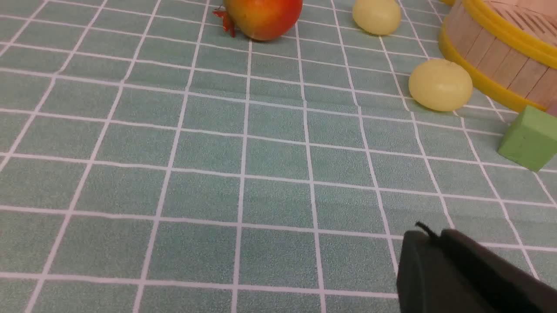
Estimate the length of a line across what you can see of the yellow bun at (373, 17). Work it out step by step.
Real size ~ 5.0 cm
Endpoints: (353, 17), (400, 17)
Size in pixels = 400 - 353 = 47 px
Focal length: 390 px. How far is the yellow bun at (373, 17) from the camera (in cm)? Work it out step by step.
Depth = focal length * real size / size in pixels = 390 * 5.0 / 47 = 41.5 cm
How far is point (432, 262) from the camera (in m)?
0.10
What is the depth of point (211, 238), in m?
0.23
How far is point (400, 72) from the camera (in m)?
0.39
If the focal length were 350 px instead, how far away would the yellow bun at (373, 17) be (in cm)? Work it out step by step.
Depth = focal length * real size / size in pixels = 350 * 5.0 / 47 = 37.2 cm
